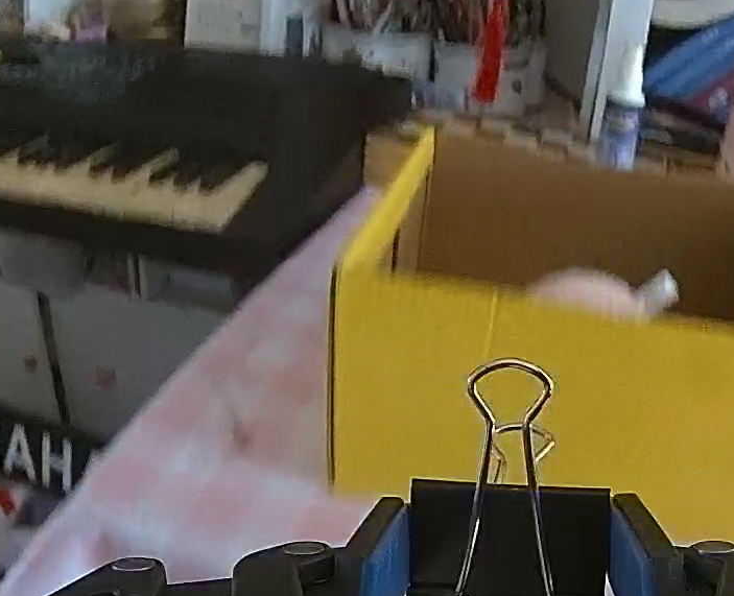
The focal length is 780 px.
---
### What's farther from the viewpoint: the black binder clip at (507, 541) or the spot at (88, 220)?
The spot at (88, 220).

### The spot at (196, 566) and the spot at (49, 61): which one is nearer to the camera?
The spot at (196, 566).

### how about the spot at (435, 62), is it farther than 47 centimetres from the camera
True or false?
True.

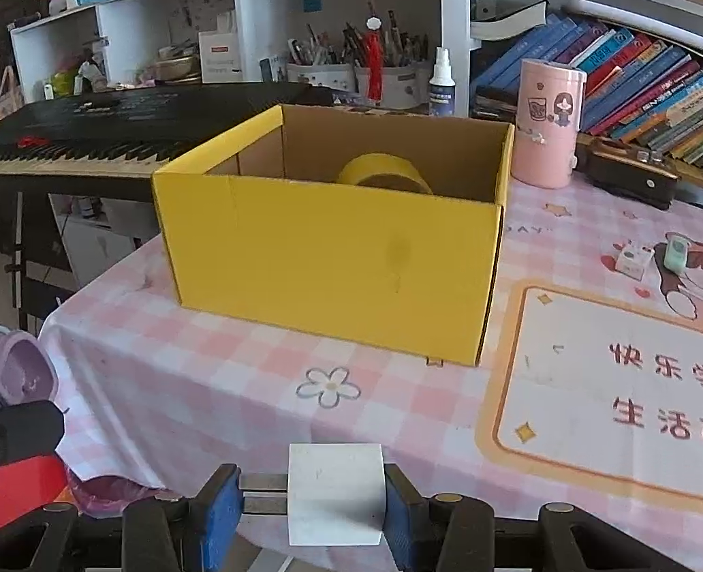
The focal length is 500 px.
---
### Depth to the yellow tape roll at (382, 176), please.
42.4 centimetres.

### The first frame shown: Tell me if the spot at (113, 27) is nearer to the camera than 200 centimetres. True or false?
True.

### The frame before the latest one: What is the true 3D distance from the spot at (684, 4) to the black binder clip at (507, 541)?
73.0 centimetres.

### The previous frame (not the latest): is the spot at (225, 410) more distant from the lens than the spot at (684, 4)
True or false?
False.

